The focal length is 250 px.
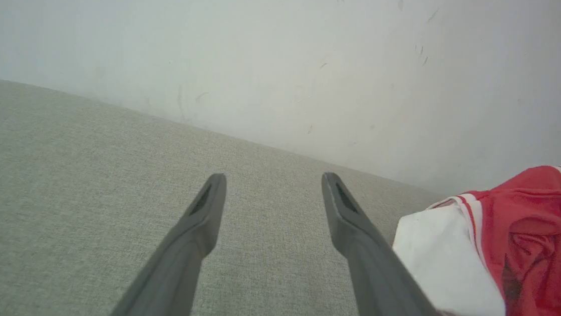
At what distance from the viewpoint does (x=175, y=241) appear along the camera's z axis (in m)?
0.07

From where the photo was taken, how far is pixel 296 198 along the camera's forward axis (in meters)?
0.28

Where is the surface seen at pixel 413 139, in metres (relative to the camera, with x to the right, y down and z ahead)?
(0.297, -0.042, 0.550)

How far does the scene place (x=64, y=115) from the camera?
277 millimetres

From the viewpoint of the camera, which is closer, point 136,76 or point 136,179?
point 136,179

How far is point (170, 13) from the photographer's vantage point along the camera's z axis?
0.39 metres

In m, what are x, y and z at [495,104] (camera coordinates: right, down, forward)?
(0.459, -0.114, 0.508)

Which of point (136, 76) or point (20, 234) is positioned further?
point (136, 76)

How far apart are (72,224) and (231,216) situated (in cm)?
11.3

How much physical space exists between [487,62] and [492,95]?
78 millimetres

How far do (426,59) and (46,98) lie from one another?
1.962 feet

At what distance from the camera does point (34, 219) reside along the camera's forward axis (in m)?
0.16

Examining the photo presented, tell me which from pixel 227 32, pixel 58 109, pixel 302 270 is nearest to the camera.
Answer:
pixel 302 270

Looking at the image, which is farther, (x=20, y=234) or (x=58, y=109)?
(x=58, y=109)

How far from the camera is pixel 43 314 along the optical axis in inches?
4.94

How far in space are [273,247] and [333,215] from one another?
0.449 ft

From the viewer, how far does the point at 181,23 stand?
1.300 ft

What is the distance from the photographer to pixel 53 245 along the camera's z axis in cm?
15.5

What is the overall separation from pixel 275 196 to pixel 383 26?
357 mm

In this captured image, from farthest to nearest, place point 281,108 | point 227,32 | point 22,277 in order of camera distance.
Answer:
point 281,108 > point 227,32 > point 22,277

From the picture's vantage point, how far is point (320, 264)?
209 mm

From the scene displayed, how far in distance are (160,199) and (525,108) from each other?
727 mm

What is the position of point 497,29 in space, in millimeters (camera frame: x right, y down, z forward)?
(396, -234, 420)
